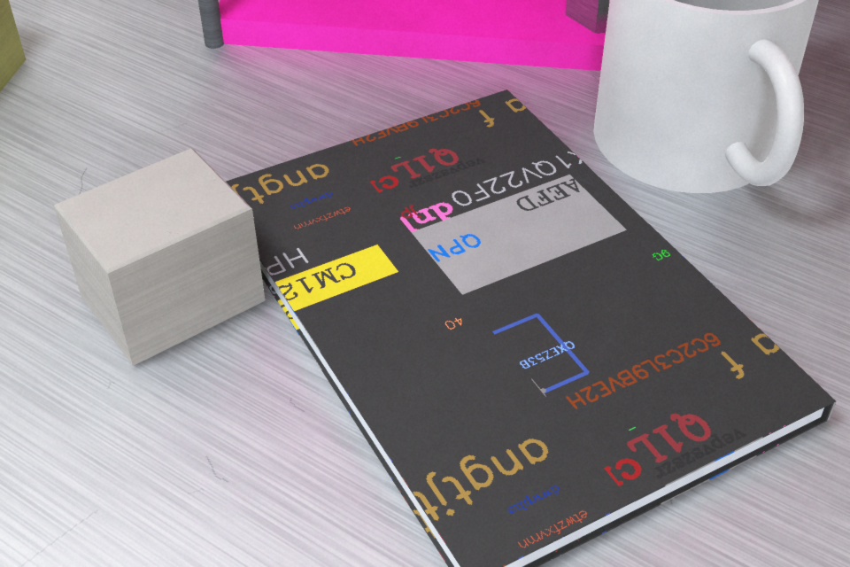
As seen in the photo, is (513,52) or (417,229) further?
(513,52)

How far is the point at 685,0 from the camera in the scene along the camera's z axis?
524 millimetres

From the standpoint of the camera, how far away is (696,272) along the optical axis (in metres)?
0.446

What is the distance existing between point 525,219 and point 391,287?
6.8cm

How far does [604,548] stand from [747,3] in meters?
0.275

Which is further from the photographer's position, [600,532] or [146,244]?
[146,244]

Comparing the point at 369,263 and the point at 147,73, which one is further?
the point at 147,73

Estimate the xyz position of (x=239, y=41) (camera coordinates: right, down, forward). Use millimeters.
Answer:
(-96, -126, 585)

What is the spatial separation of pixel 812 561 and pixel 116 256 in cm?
25.6

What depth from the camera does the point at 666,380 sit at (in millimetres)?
405

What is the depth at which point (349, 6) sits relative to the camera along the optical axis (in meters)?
0.585

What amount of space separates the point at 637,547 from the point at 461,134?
21.7 cm

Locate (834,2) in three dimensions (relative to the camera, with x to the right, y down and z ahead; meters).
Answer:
(0.224, -0.154, 0.617)

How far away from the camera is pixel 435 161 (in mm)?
497

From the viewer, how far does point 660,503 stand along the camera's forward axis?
1.246 feet

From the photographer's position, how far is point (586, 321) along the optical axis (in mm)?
427

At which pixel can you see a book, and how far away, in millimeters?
[514, 332], 423 millimeters

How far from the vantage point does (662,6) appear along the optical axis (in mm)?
446
